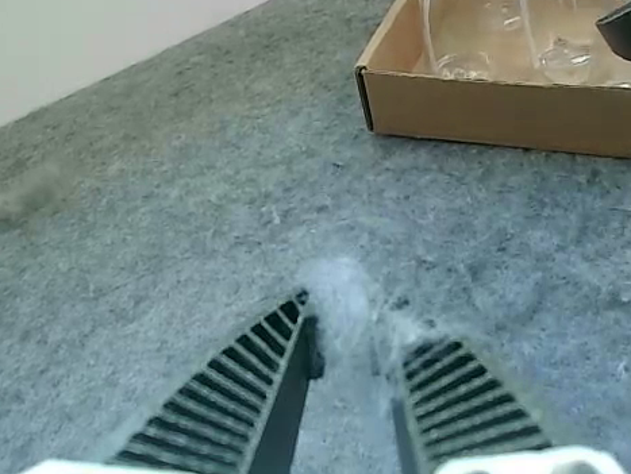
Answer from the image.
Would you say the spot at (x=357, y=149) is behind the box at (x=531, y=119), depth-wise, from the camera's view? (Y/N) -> Y
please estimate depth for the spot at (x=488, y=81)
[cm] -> 26.7 cm
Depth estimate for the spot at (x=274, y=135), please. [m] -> 0.348 m
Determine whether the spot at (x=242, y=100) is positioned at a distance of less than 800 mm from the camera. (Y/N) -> Y
